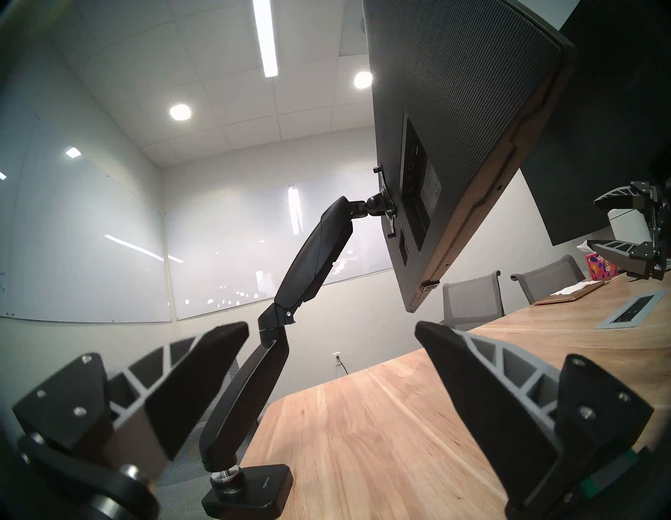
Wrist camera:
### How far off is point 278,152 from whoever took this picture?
296 cm

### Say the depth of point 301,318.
260 cm

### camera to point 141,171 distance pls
237 cm

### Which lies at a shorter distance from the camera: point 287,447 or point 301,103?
Point 287,447

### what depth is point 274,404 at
69 cm

